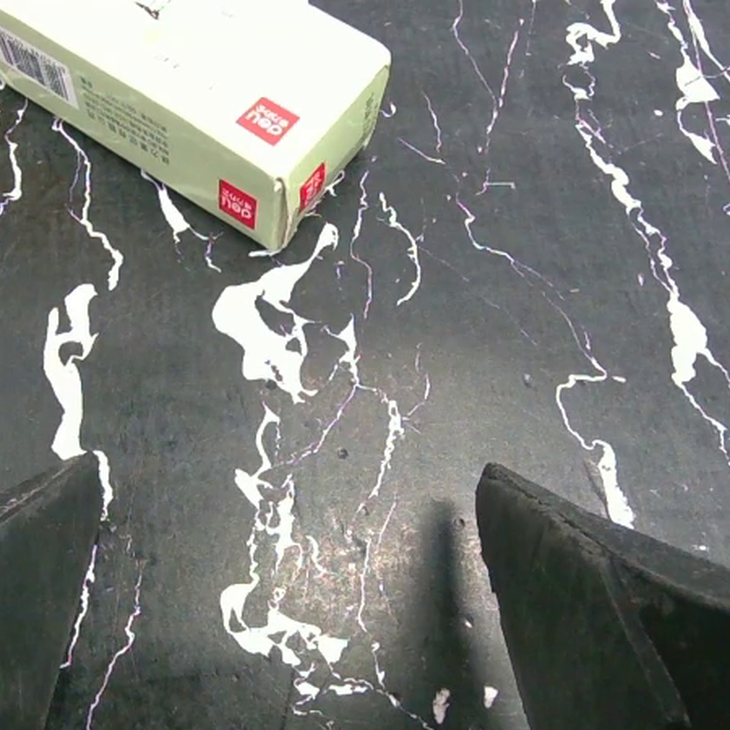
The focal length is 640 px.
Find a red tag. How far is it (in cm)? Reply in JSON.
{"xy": [265, 120], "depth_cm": 16.3}
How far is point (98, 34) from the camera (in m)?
0.170
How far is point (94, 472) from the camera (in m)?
0.147
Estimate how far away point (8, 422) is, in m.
0.163
